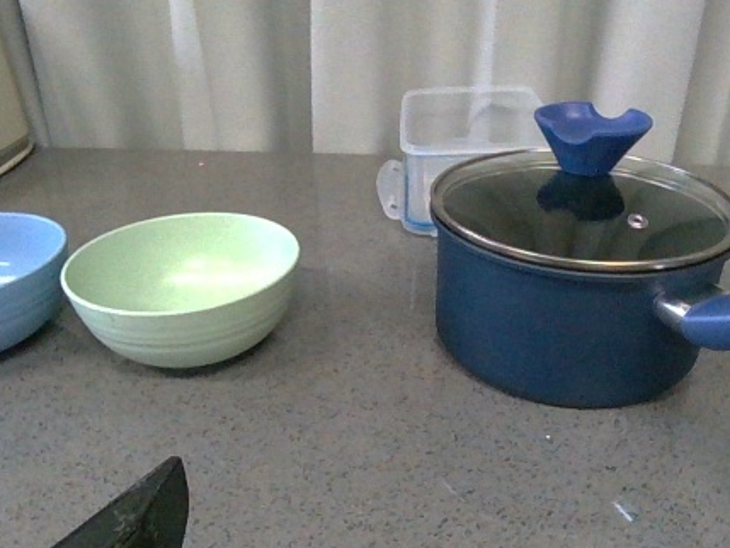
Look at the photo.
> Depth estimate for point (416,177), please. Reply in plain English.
From the viewpoint of this photo, point (416,177) is 53.5cm away.
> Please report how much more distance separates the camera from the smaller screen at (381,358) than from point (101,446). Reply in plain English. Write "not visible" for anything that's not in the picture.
not visible
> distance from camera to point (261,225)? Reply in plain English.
Measured from the camera, point (261,225) is 44.0cm away.
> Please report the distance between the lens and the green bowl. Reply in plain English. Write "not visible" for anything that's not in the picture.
The green bowl is at a depth of 44.7cm.
